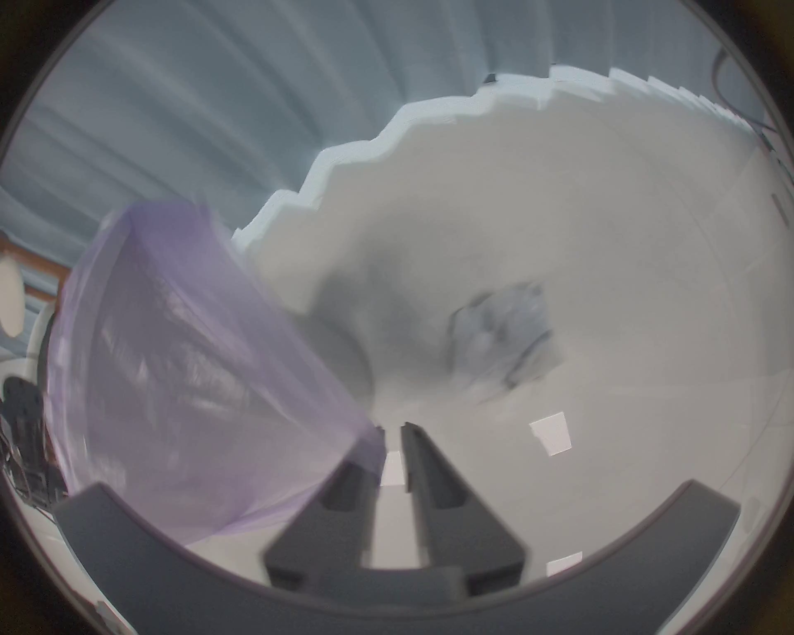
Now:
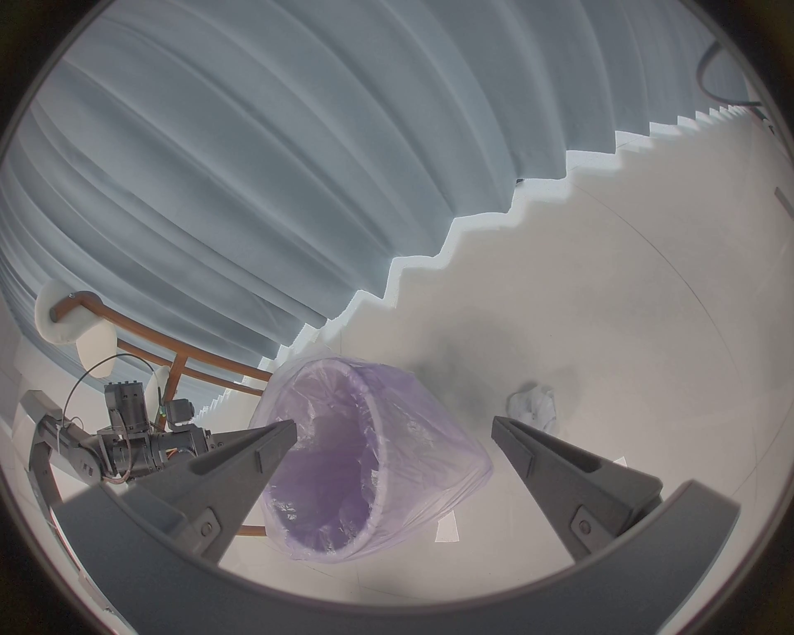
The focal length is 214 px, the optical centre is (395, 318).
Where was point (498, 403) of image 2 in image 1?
[438, 322]
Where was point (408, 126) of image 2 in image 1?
out of view
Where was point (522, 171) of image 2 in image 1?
[495, 64]
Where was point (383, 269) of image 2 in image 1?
[306, 161]
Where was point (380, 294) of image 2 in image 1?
[296, 188]
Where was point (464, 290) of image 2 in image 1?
[403, 177]
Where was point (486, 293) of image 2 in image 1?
[432, 179]
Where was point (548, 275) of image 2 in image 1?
[519, 163]
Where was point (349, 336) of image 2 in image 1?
[258, 249]
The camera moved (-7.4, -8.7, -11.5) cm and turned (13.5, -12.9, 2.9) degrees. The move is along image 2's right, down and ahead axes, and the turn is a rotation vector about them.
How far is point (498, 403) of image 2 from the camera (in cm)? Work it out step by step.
In image 1: (438, 322)
Lens distortion: too large to triangulate
Depth by eye ≈ 32.1 cm
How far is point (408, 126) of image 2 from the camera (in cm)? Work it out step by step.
In image 1: out of view, so can't triangulate
Depth by eye ≈ 32.6 cm
